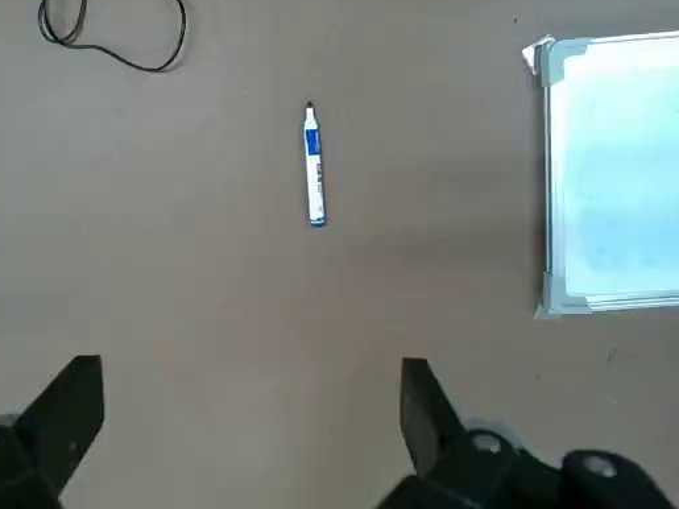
Suppose you drive the end effector forward by 20 cm. Would you still come up short of the marker?
Yes
What planar move lines the claw up with the marker, no forward motion? Answer in cm.
right: 3.8 / up: 3.4
